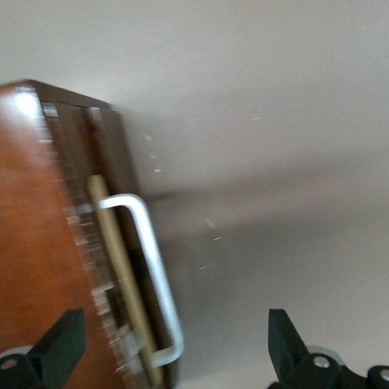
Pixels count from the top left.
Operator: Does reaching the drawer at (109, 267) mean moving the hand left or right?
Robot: Left, I think.
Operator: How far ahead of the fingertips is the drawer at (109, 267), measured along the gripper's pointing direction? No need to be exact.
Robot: Something like 8 cm.
